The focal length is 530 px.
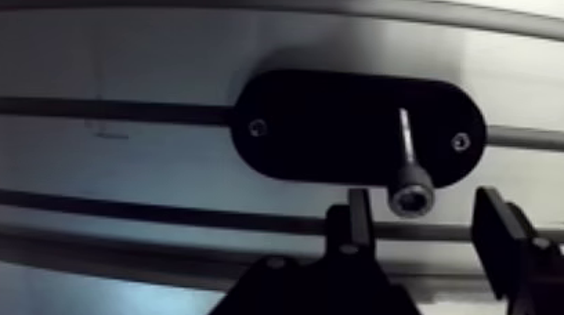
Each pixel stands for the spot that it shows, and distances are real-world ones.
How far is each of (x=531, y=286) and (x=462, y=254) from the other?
5.36 inches

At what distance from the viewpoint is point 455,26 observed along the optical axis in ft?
0.651

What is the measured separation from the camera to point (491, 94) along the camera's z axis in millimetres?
208

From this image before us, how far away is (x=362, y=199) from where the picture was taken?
0.166 metres

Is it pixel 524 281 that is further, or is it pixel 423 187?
pixel 423 187

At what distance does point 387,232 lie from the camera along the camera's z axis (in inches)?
9.42

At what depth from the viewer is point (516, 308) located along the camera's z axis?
0.129 m

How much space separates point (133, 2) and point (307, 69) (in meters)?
0.078

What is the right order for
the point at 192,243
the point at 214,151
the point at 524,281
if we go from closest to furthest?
the point at 524,281 < the point at 214,151 < the point at 192,243

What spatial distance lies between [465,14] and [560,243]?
0.411 feet

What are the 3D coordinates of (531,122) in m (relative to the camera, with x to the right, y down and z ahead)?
(0.107, -0.015, 0.210)

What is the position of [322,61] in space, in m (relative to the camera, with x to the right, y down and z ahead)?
(0.016, -0.038, 0.209)

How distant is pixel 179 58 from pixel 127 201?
73 mm

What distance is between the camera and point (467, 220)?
0.232 m

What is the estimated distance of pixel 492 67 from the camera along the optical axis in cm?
20.3

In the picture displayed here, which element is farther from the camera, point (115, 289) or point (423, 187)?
point (115, 289)

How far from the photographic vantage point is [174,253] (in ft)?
0.826
